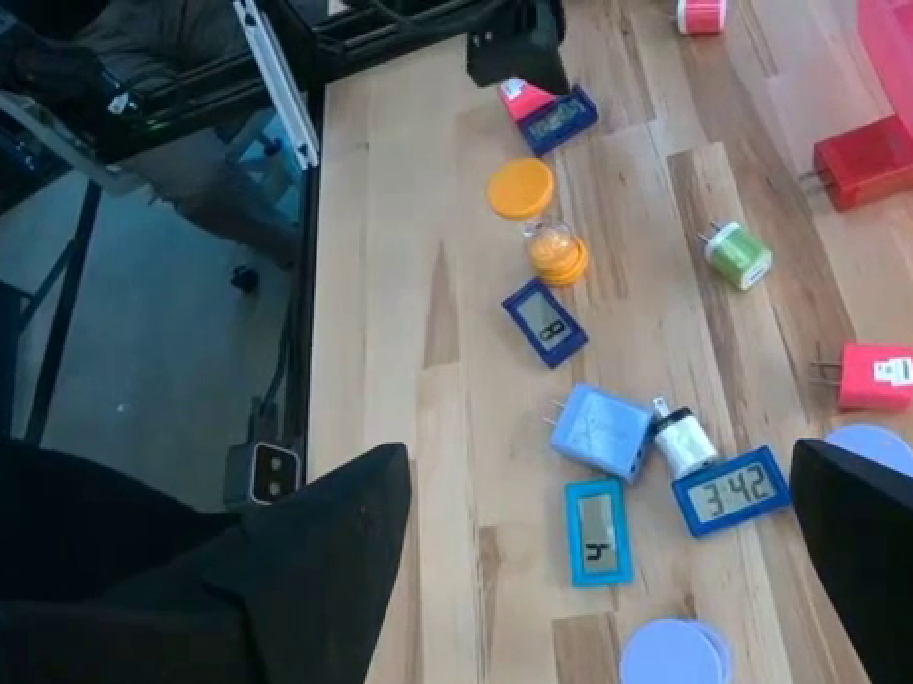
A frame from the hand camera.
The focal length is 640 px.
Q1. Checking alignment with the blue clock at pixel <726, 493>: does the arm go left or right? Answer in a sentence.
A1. In the photo, the blue clock at pixel <726, 493> is found to the right of the gripper.

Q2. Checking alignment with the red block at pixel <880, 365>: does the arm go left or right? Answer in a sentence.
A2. In the photo, the red block at pixel <880, 365> is found to the right of the gripper.

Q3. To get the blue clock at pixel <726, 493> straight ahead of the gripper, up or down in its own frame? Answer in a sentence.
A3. To aim directly at the blue clock at pixel <726, 493>, the end effector must shift, in its own frame, down.

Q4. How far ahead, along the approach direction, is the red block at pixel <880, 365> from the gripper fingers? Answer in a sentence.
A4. Looking down the gripper's axis, the fingertips are behind the red block at pixel <880, 365> by 24.0cm.

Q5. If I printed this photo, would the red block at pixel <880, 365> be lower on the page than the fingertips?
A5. No.

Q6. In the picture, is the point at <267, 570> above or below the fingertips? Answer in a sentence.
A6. The point at <267, 570> appears below the fingertips in the picture.

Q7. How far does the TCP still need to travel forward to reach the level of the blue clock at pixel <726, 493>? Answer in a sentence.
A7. In the gripper's forward direction, the gap from the tips to the blue clock at pixel <726, 493> measures 23.1cm.

